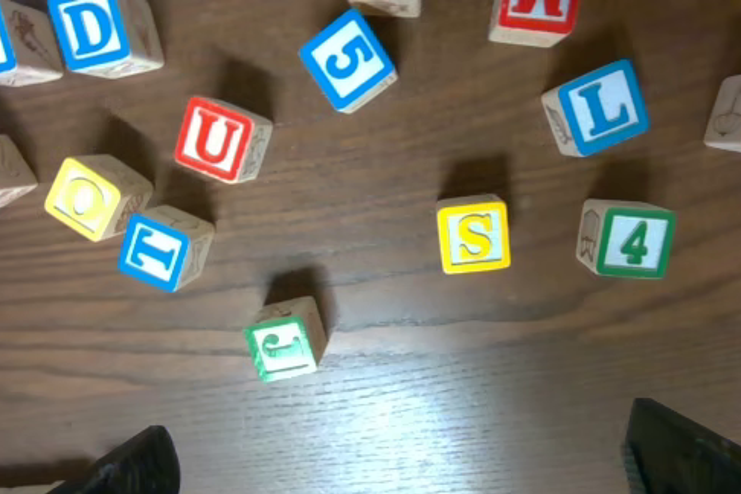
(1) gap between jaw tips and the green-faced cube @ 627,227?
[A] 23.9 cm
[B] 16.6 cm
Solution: B
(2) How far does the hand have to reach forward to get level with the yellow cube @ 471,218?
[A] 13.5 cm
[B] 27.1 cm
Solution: A
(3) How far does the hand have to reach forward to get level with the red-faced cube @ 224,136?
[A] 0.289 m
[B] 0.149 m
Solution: B
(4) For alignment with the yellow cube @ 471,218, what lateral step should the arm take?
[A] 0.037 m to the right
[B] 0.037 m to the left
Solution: A
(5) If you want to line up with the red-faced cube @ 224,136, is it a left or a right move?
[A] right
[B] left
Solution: B
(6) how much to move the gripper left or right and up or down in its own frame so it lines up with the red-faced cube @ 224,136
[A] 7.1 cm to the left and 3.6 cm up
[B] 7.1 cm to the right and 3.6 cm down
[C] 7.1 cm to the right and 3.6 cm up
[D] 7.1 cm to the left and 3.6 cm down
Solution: A
